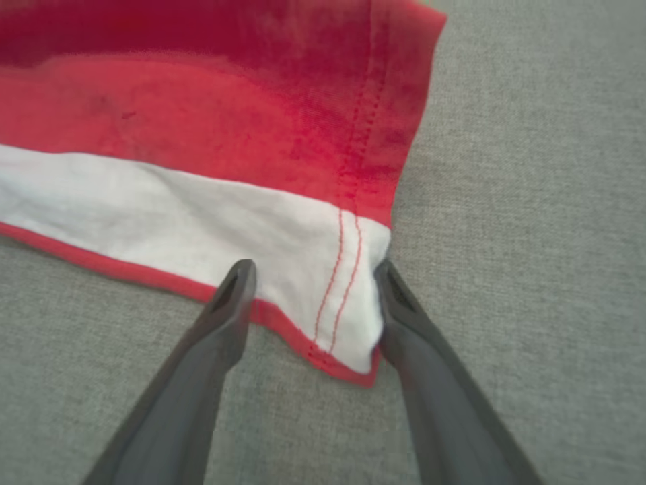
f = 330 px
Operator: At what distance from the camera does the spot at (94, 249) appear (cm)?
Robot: 11.4 cm
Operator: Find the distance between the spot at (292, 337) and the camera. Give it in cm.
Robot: 9.9 cm
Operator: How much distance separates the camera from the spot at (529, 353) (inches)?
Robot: 3.9 in
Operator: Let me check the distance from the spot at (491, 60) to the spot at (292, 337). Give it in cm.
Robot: 15.8 cm
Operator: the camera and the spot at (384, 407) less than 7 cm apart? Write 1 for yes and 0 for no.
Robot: 0
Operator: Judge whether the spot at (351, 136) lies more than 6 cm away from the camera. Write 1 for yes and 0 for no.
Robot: 1
